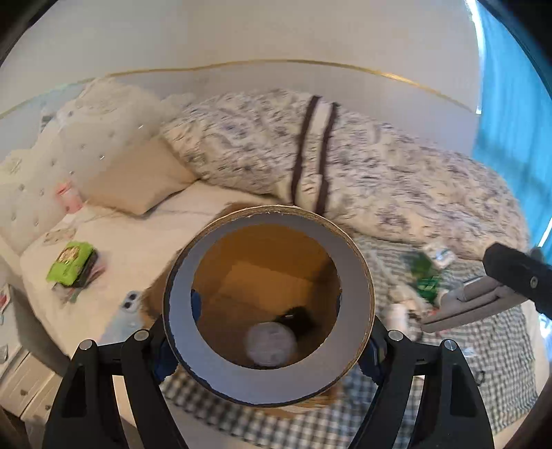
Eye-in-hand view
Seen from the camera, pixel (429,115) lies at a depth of 32.7 inches.
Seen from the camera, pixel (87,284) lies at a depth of 14.6 inches.
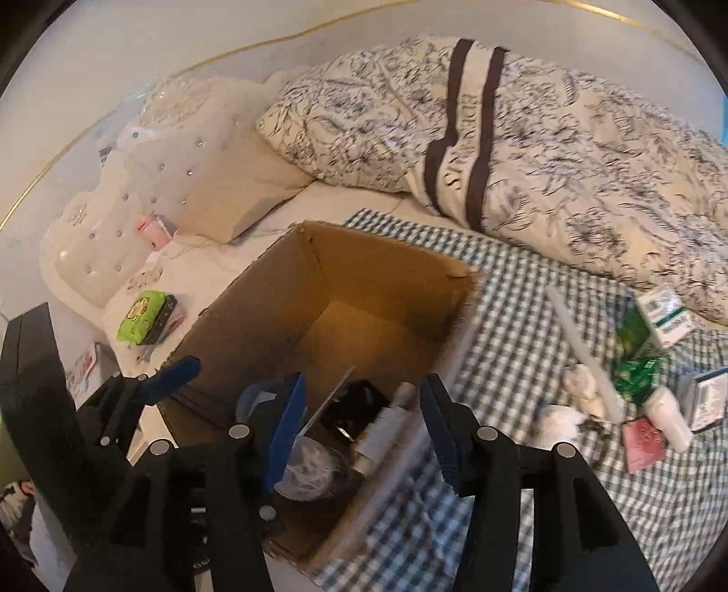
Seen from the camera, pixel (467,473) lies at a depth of 2.3 inches.
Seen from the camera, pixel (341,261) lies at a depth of 13.5 inches.
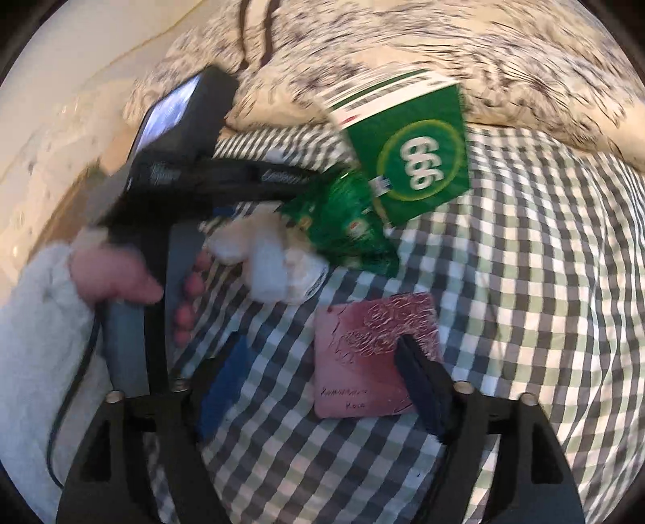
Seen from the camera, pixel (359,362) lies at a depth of 4.9 inches.
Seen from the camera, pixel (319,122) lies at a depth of 11.1 inches.
